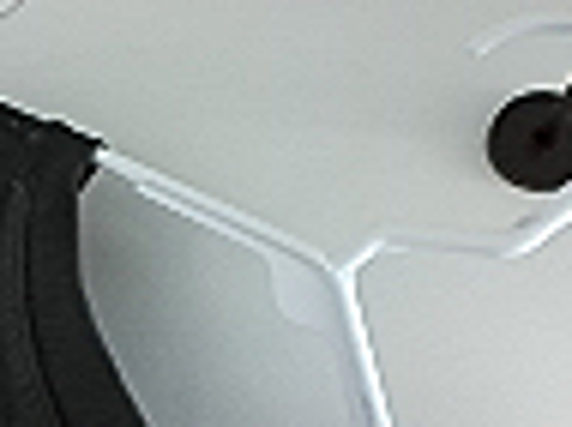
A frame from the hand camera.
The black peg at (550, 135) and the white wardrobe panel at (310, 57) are 11.3 cm apart.
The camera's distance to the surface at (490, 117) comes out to 23.9 cm.
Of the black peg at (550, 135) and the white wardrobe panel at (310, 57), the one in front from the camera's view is the black peg.
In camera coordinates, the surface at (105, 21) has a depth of 28.9 cm.
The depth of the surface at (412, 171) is 23.8 cm.
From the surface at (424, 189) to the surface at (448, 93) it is 4.7 cm.
